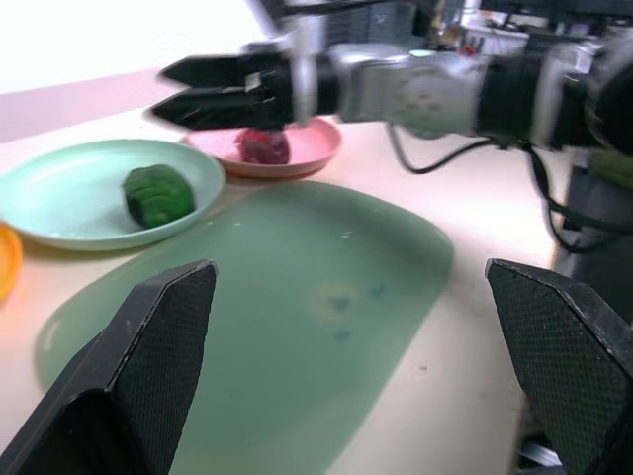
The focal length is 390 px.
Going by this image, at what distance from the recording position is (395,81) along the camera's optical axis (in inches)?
11.03

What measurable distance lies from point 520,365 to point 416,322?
0.193 meters

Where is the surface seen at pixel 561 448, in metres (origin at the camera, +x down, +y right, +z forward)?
(0.040, 0.046, 0.073)

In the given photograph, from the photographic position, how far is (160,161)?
1.388 feet

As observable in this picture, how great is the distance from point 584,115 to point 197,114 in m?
0.248

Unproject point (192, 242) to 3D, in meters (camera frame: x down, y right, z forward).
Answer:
(0.004, -0.103, 0.325)

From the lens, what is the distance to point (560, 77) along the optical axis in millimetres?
235

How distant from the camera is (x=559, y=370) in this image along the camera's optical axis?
0.073 m

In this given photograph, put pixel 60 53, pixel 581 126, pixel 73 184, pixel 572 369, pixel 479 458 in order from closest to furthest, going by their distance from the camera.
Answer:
pixel 572 369
pixel 479 458
pixel 581 126
pixel 73 184
pixel 60 53

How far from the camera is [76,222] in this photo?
33.3 centimetres

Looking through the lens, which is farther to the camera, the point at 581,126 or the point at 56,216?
the point at 56,216

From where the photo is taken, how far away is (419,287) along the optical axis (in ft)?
0.997

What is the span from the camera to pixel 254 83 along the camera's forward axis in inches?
11.08

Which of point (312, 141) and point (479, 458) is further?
point (312, 141)

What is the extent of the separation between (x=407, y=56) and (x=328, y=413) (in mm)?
247

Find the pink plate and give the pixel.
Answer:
[318,149]

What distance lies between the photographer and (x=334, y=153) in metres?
0.465

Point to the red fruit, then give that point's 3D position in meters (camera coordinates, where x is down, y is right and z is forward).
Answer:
(263,147), at (-0.095, -0.056, 0.413)

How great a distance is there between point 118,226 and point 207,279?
28.3cm
